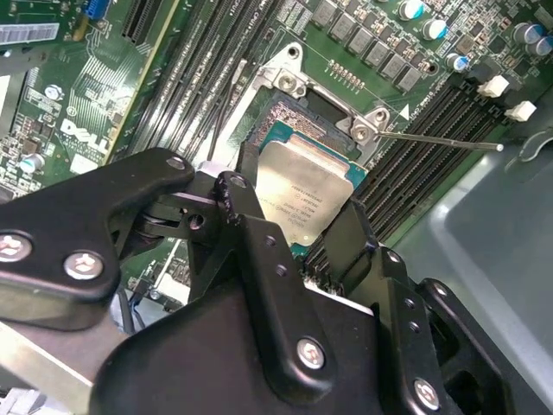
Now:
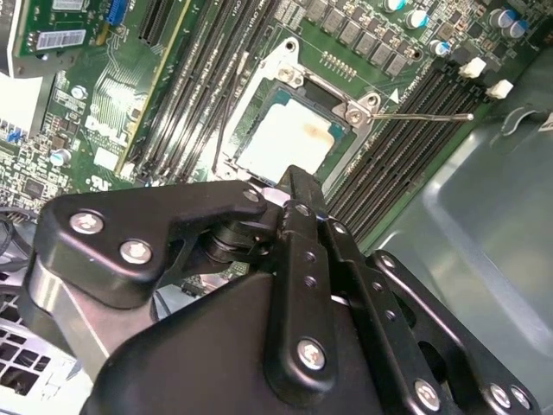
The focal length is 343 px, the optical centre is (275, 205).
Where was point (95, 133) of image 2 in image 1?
[72, 138]
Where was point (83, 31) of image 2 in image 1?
[56, 25]
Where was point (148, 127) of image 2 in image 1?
[130, 135]
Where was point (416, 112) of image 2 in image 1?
[427, 131]
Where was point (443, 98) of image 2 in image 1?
[457, 117]
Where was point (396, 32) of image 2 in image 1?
[410, 42]
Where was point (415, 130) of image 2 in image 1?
[425, 150]
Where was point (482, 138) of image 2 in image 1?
[497, 162]
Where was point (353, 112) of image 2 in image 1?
[359, 128]
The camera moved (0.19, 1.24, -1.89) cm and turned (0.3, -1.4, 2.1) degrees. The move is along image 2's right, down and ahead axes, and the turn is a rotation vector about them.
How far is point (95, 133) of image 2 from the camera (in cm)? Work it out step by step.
In image 1: (72, 138)
Lens distortion: small
Corrected for the turn = (72, 138) rotated by (-0.3, 1.4, -2.1) degrees = (81, 148)
Disparity in y = 148 - 133 = 15 px
Pixels from centre = 148 - 205 = -57 px
Depth = (focal length * move down - pixels from centre * move ahead) / disparity = (343 * 1.24 - (-57) * (-1.89)) / 15 = (425.32 - 107.73) / 15 = 317.59 / 15 = 21.2 cm
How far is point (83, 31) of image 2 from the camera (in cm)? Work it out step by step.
In image 1: (56, 25)
Lens distortion: small
Corrected for the turn = (56, 25) rotated by (-0.3, 1.4, -2.1) degrees = (62, 38)
Disparity in x = 62 - 83 = -21 px
Pixels from centre = 62 - 275 = -213 px
Depth = (focal length * move right - pixels from centre * move ahead) / disparity = (343 * 0.19 - (-213) * (-1.89)) / (-21) = (65.17 - 402.57) / (-21) = -337.4 / (-21) = 16.1 cm
